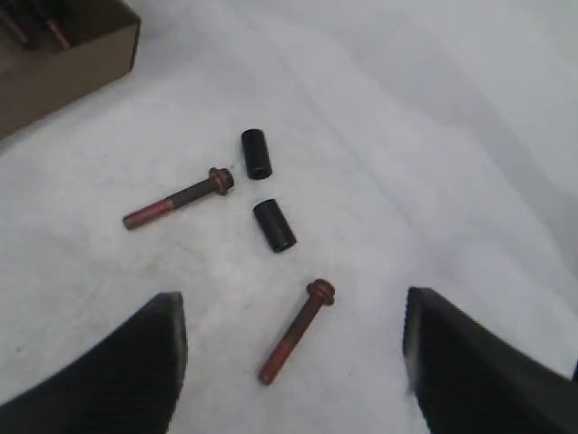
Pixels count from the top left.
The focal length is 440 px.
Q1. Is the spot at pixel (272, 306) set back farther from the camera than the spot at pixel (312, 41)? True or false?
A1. false

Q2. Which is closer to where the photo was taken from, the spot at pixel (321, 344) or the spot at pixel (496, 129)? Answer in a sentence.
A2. The spot at pixel (321, 344) sits closer.

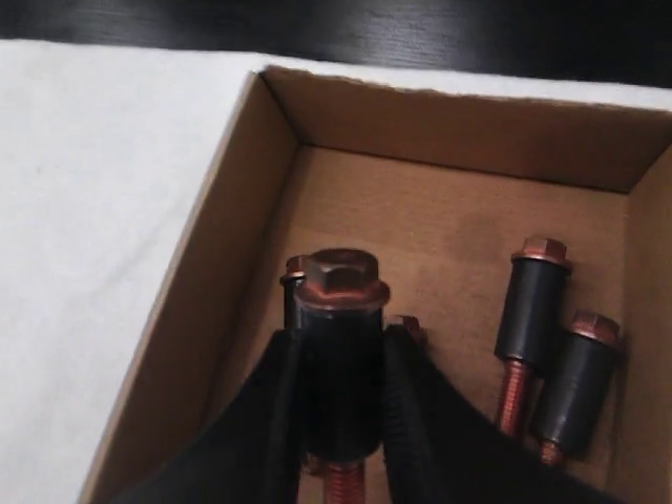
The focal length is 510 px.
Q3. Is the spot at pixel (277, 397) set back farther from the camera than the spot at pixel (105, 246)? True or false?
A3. false

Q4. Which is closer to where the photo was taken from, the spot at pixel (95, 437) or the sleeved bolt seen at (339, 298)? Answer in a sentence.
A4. The sleeved bolt seen at (339, 298) sits closer.

